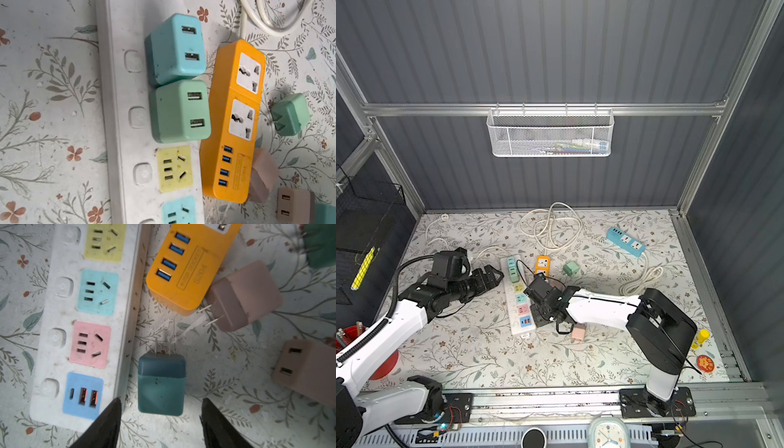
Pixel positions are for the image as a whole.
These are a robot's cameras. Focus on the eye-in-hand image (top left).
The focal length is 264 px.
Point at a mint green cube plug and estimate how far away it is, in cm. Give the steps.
Position in the image: (179, 112)
Edges: (177, 80), (182, 141)
Apparent size = sqrt((182 - 177)^2 + (141 - 80)^2) = 61 px
Physical size ≈ 4.0 cm
Distance = focal length * physical size / apparent size = 264 * 4.0 / 61 = 17.3 cm
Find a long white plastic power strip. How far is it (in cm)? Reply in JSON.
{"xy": [125, 117], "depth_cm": 20.1}
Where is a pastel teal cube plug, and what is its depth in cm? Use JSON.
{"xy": [175, 47], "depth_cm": 18.2}
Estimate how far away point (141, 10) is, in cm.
21.7
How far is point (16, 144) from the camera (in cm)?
18.8
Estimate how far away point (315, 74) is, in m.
0.421
